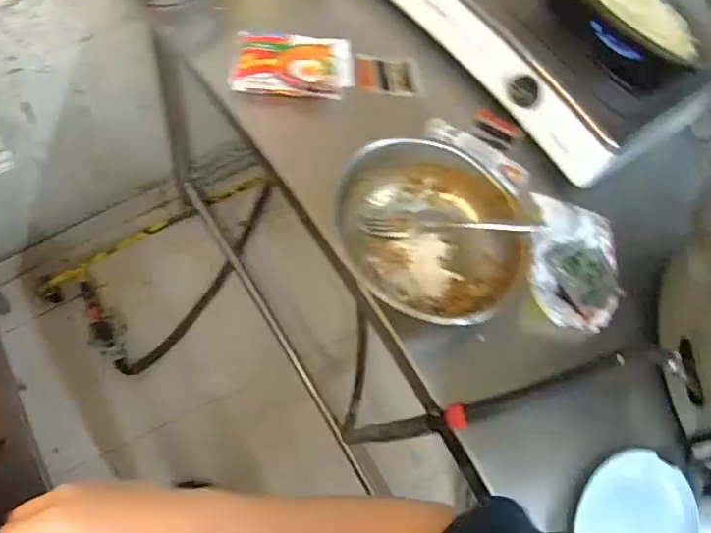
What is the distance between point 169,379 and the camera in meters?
1.318

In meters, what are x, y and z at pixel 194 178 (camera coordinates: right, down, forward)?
(-0.380, -0.219, 1.422)

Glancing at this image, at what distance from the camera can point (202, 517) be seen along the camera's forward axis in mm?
323

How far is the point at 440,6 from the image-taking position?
770mm

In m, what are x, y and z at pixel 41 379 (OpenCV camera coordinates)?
(-0.728, 0.255, 1.262)

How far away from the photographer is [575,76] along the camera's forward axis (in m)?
0.725

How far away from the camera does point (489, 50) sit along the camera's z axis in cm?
75.7

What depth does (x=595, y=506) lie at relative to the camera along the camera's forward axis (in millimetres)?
584

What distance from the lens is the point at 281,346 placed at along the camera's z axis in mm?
1311

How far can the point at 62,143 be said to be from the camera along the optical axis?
43.14 inches

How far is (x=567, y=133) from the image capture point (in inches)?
28.71

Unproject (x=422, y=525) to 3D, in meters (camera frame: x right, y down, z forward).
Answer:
(0.049, 0.160, 0.361)
